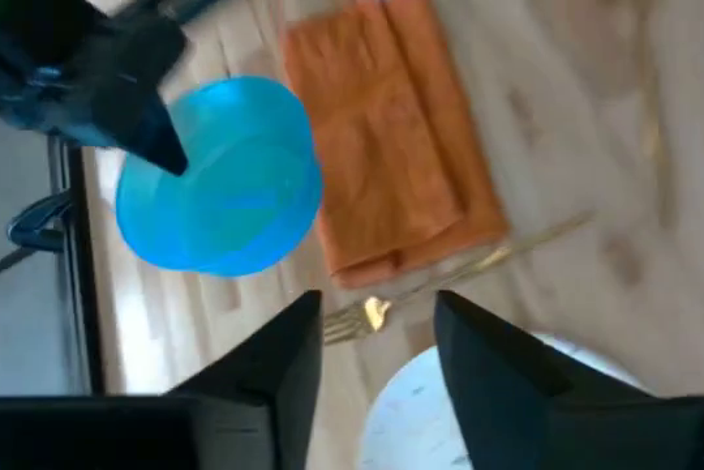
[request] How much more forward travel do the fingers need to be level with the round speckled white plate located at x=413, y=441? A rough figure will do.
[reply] Along the gripper's pointing direction, the round speckled white plate located at x=413, y=441 lies ahead of the fingertips by 118 mm.
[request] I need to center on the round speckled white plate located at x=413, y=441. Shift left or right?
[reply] To line up with the round speckled white plate located at x=413, y=441, the gripper must shift right.
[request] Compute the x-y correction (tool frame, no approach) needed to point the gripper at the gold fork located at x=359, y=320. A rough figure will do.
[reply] The sideways and vertical offset from the gripper's axis to the gold fork located at x=359, y=320 is 3 mm left and 111 mm down.
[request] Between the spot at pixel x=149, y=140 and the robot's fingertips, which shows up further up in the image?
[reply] In the image, the spot at pixel x=149, y=140 appears further up.
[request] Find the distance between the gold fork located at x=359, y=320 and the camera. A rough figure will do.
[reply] Seen from the camera, the gold fork located at x=359, y=320 lies at a depth of 318 mm.
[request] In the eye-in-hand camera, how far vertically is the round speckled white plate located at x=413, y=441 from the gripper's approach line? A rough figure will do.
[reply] Viewed through the wrist-mounted camera, the round speckled white plate located at x=413, y=441 is displaced vertically from the gripper's boresight by 164 mm down.
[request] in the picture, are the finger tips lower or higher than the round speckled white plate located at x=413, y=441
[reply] In the picture, the finger tips appear higher than the round speckled white plate located at x=413, y=441.
